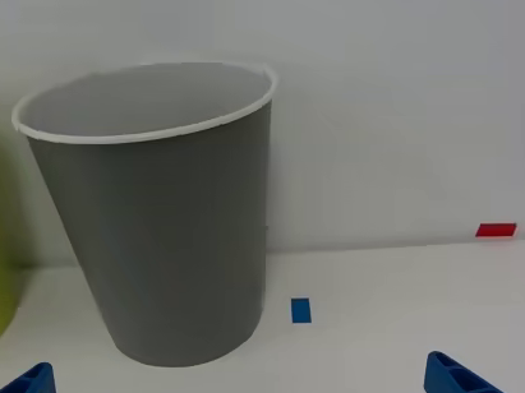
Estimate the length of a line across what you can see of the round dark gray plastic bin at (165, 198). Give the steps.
True span ≈ 27.4 cm
Edges: (144, 65), (144, 361)
Span in pixels = 361 - 65 = 296 px
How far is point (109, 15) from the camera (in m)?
0.451
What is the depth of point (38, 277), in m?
0.579
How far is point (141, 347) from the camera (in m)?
0.437
